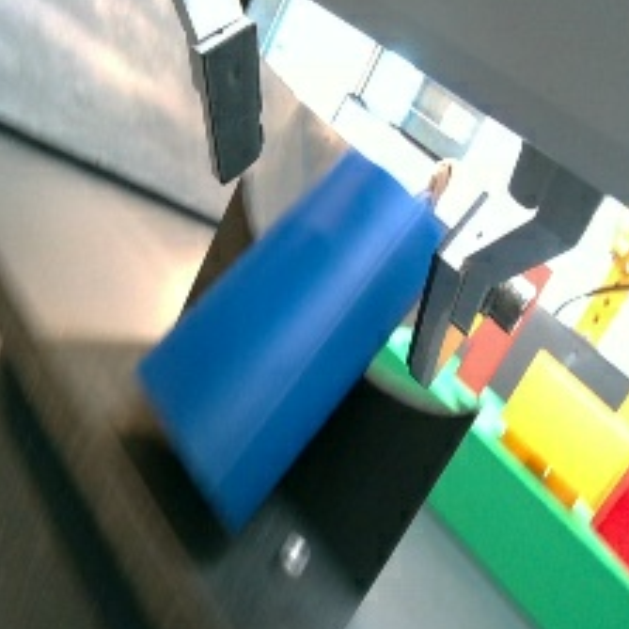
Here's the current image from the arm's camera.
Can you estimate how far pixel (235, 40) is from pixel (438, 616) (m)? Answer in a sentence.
The real-world distance between pixel (438, 616) and pixel (235, 40) is approximately 0.197 metres.
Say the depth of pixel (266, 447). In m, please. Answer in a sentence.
Along the camera's viewing axis, pixel (266, 447) is 0.122 metres out.
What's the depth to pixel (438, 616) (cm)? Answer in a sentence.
Seen from the camera, pixel (438, 616) lies at a depth of 19.7 centimetres.
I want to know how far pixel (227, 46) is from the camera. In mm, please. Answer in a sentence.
Pixel (227, 46) appears at a camera distance of 146 millimetres.
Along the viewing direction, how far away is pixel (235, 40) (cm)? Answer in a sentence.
The z-distance from the camera to pixel (235, 40) is 14.7 centimetres.
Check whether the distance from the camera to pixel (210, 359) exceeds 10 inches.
No.
